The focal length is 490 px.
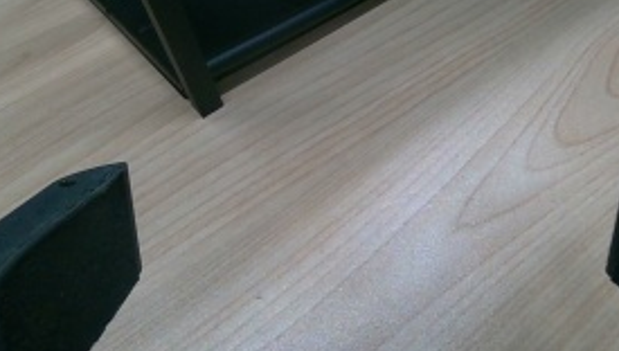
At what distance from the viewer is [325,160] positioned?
0.455 feet

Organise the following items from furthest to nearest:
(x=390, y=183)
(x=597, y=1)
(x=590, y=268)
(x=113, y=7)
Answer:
(x=113, y=7) > (x=597, y=1) > (x=390, y=183) > (x=590, y=268)

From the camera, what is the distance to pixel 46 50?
217mm

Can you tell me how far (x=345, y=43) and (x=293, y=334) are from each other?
0.110 m

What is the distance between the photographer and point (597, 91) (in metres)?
0.137

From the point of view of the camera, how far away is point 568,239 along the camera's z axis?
0.355 ft

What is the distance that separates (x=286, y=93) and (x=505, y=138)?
71 mm

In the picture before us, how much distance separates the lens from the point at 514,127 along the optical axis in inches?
5.26

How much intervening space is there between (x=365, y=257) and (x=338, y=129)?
0.150 ft

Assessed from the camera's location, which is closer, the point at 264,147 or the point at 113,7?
the point at 264,147

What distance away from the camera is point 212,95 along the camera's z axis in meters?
0.159

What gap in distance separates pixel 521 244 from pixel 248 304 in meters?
0.063

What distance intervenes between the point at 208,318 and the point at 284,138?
5.9 centimetres

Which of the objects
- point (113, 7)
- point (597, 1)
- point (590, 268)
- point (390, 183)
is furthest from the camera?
point (113, 7)

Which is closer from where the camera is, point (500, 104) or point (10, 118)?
point (500, 104)

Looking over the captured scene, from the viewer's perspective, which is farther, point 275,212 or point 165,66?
point 165,66

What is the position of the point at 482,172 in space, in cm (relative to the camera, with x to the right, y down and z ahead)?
(4.5, -0.1, 12.6)

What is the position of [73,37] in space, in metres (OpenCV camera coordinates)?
(-0.107, -0.063, 0.221)

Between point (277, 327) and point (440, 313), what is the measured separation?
0.114 feet

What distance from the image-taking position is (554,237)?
0.359 ft

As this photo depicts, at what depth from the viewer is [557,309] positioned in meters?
0.099

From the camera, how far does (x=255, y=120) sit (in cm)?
15.7

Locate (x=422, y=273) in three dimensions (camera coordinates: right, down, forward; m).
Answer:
(0.025, 0.022, 0.110)
